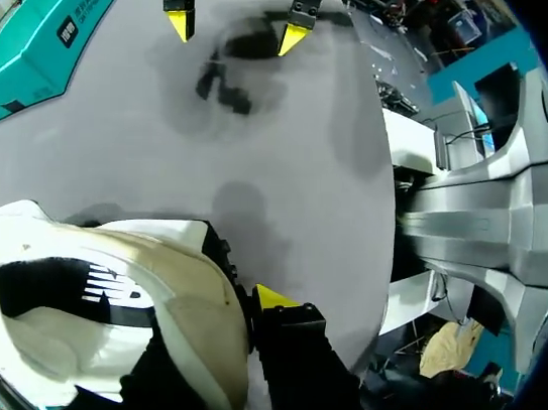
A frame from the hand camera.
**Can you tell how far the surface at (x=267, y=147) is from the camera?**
Estimated at 296 mm.

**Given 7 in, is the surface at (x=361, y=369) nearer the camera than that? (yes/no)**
No

